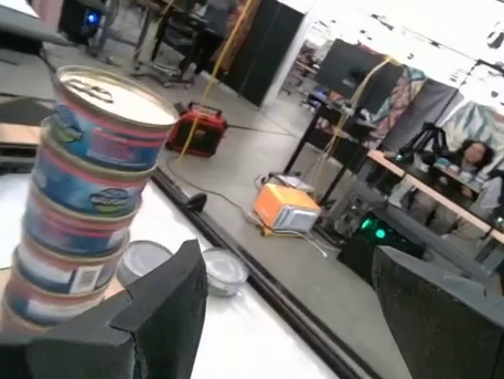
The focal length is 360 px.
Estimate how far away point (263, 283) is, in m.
0.642
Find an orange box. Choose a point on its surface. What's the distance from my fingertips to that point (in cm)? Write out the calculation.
Where the fingertips would meet: at (296, 258), depth ≈ 10.9 cm
Orange box: at (286, 208), depth ≈ 274.1 cm
Forward = object depth − fingertip depth = 274.1 − 10.9 = 263.2 cm
Right of the fingertips ≈ 17.6 cm
Down from the fingertips ≈ 6.8 cm
Distance = √(forward² + right² + down²) = √(263.2² + 17.6² + 6.8²) = 263.9 cm
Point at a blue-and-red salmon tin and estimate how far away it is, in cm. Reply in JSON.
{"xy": [115, 118], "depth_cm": 24.0}
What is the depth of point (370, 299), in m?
2.672
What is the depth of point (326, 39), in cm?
562.4
